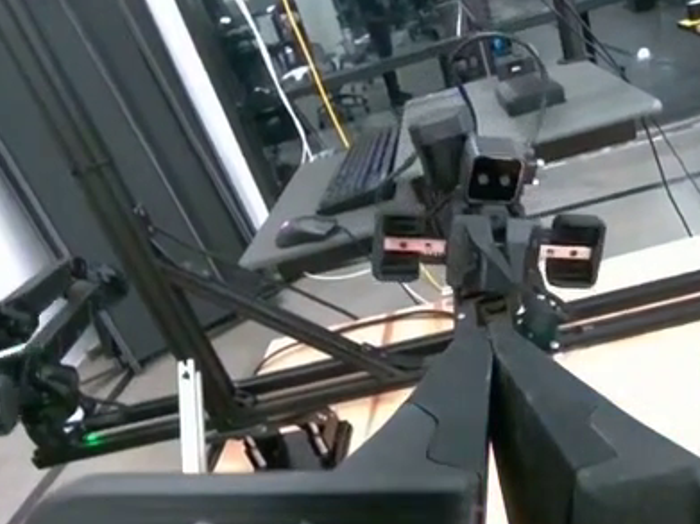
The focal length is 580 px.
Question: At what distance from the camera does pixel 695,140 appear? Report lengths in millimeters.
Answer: 3116 millimeters

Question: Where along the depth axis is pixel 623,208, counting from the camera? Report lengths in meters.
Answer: 2.80 meters

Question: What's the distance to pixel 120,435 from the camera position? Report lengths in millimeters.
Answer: 822 millimeters

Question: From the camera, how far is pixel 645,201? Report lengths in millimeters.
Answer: 2790 millimeters

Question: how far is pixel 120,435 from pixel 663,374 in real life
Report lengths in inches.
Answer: 27 inches

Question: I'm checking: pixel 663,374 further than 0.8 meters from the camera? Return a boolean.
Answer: false

